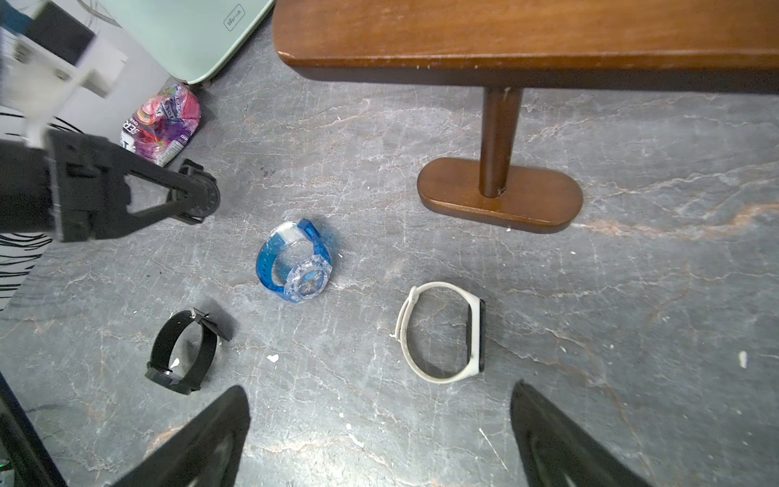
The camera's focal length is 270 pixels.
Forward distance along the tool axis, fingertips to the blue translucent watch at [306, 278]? 5.2 in in the pointing direction.
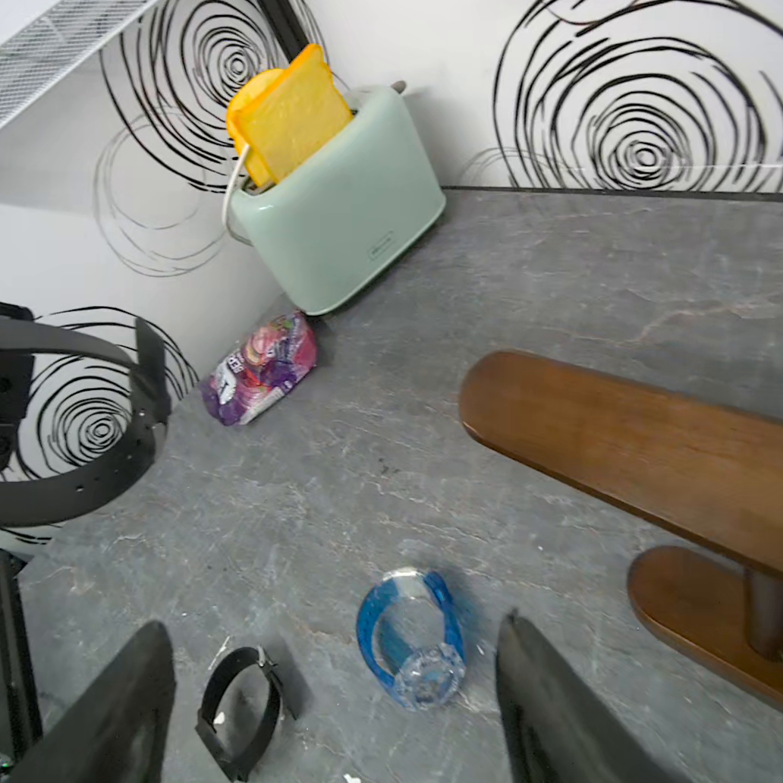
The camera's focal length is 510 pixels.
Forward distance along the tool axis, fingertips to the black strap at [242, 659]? 7.0 in in the pointing direction.
